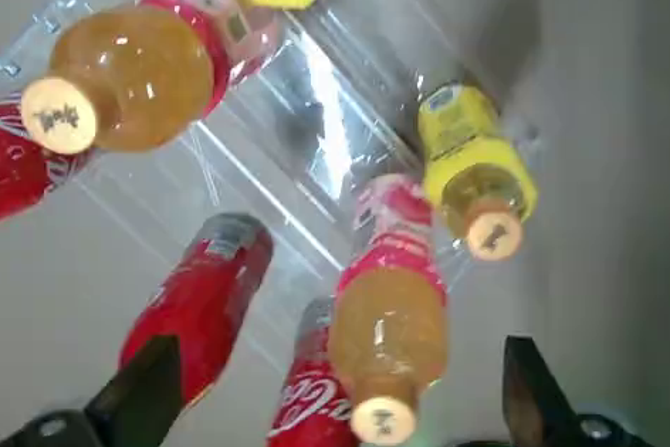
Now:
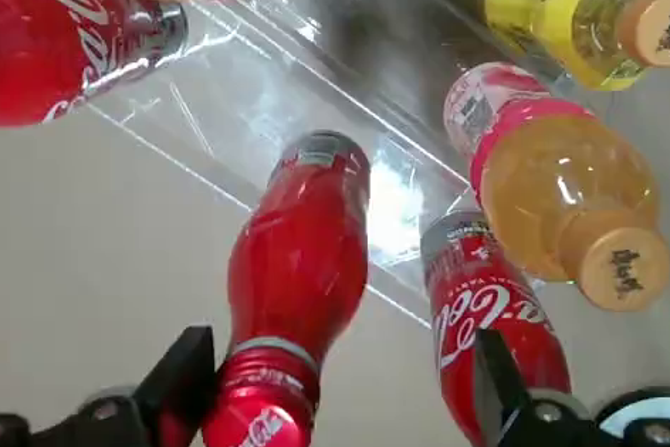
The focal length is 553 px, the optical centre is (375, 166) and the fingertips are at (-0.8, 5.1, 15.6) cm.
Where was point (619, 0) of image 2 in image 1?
[472, 194]
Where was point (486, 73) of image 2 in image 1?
[390, 187]
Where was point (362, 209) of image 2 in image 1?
[247, 296]
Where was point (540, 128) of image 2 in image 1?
[384, 278]
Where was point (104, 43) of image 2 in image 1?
[67, 164]
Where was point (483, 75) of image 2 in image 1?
[387, 189]
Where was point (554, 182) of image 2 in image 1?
[375, 328]
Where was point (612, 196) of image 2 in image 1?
[406, 356]
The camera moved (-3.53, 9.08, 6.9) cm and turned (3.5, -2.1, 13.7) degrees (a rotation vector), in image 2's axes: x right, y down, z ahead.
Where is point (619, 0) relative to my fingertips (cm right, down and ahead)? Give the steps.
Same point in image 1: (472, 194)
Lens distortion: small
Corrected for the turn = (472, 194) rotated by (-3.5, 2.1, -13.7) degrees = (501, 201)
Parallax in y = 201 - 0 = 201 px
Pixels from centre = 201 - 166 = 35 px
Depth = (focal length * move down - pixels from centre * move ahead) / parallax = (553 * 9.08 - 35 * 6.9) / 201 = (5021.24 - 241.5) / 201 = 4779.74 / 201 = 23.8 cm
Right of the camera = (x - centre x) * depth / focal length = (619 - 375) * 23.8 / 553 = 10.5 cm
Down from the camera = (y - centre y) * depth / focal length = (0 - 166) * 23.8 / 553 = -7.1 cm
From the fingertips = (right, down, depth) - fingertips = (10.5, -7.1, 23.8) - (-0.8, 5.1, 15.6) = (11.3, -12.2, 8.2) cm
Between the fingers? no
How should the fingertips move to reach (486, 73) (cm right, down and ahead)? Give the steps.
Same point in image 1: (390, 187)
Lens distortion: small
Corrected for the turn = (390, 187) rotated by (-3.5, 2.1, -13.7) degrees = (419, 214)
Parallax in y = 214 - 73 = 141 px
Pixels from centre = 214 - 166 = 48 px
Depth = (focal length * move down - pixels from centre * move ahead) / parallax = (553 * 9.08 - 48 * 6.9) / 141 = (5021.24 - 331.2) / 141 = 4690.04 / 141 = 33.3 cm
Right of the camera = (x - centre x) * depth / focal length = (486 - 375) * 33.3 / 553 = 6.7 cm
Down from the camera = (y - centre y) * depth / focal length = (73 - 166) * 33.3 / 553 = -5.6 cm
From the fingertips = (right, down, depth) - fingertips = (6.7, -5.6, 33.3) - (-0.8, 5.1, 15.6) = (7.5, -10.7, 17.7) cm
Between the fingers? no
